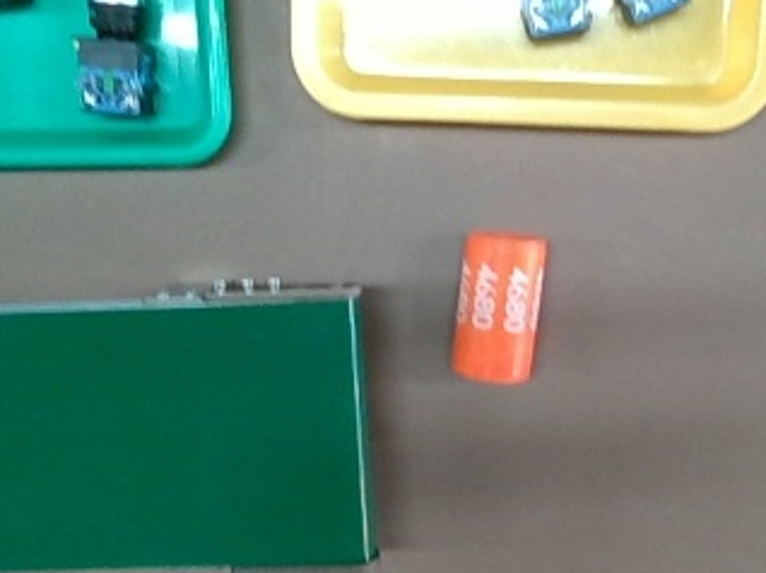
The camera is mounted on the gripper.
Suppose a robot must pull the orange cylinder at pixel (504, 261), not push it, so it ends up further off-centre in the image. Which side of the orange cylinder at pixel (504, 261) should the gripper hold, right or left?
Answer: Right
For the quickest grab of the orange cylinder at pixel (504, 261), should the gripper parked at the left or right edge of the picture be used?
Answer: Right
